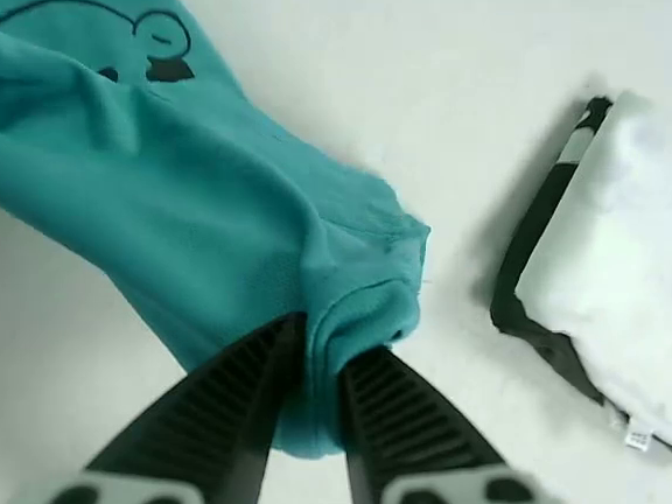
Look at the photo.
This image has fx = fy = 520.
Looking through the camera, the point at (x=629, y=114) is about 27 cm away.
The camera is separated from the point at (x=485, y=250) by 29 cm.
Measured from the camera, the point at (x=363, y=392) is 11 cm away.
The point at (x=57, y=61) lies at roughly 22 cm from the camera.
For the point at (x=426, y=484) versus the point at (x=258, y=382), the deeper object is the point at (x=258, y=382).
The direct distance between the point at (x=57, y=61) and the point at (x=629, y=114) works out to 27 cm.
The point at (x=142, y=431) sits 9 cm from the camera.
